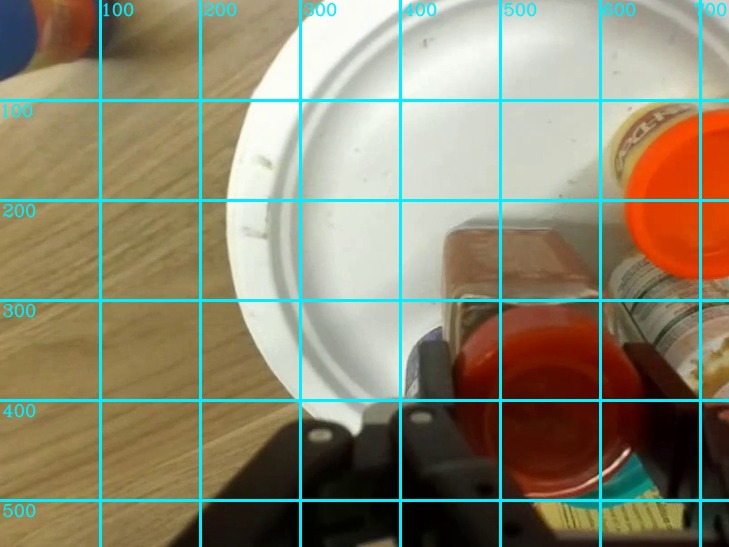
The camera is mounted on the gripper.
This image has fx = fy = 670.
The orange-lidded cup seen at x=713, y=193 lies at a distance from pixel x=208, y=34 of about 0.170 meters.
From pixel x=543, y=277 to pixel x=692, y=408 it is 0.055 meters.
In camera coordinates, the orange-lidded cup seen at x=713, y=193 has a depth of 0.186 meters.
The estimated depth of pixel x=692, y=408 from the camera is 0.126 meters.
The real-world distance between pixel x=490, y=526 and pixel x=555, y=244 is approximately 0.130 meters.
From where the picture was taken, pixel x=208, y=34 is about 0.233 meters away.
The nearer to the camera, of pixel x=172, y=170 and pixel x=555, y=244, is pixel x=555, y=244.
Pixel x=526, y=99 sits 0.231 meters from the camera.
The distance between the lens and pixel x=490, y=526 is 0.087 meters.
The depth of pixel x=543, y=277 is 0.171 meters.
